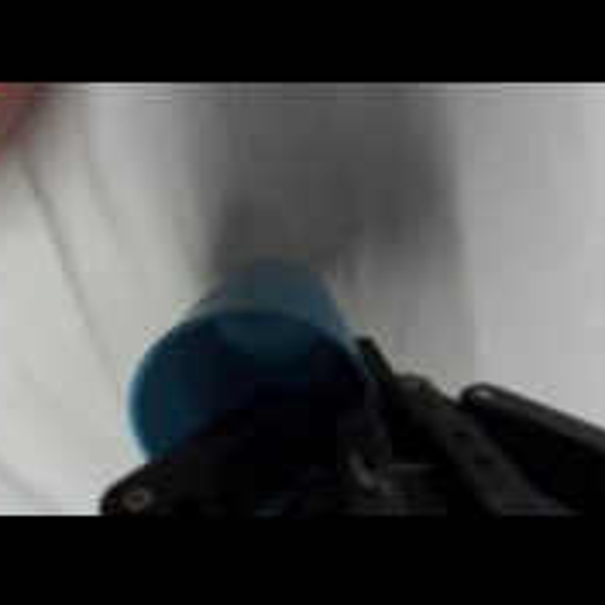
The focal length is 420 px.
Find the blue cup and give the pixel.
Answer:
[242, 366]

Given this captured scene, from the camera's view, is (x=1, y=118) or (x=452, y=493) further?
(x=1, y=118)

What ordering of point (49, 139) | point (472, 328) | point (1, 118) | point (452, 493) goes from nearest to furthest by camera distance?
point (452, 493) → point (1, 118) → point (49, 139) → point (472, 328)

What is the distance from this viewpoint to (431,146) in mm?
217

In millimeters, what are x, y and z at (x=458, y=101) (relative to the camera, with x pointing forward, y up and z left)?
(211, 100, -78)

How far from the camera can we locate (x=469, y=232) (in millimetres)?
230

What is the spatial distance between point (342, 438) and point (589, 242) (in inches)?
8.51

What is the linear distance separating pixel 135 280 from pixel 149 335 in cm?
3.3

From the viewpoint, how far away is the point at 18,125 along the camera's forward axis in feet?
0.664

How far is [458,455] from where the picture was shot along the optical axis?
0.085 m

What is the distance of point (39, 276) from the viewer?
0.736 ft

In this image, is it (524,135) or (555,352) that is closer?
(524,135)

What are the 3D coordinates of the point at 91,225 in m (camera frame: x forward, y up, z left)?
(0.218, 0.042, 0.114)

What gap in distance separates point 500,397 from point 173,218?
0.577 ft

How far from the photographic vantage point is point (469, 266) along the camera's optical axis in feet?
0.774

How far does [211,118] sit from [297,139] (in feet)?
0.145

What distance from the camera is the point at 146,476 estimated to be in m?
0.085

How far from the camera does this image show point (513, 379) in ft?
0.846
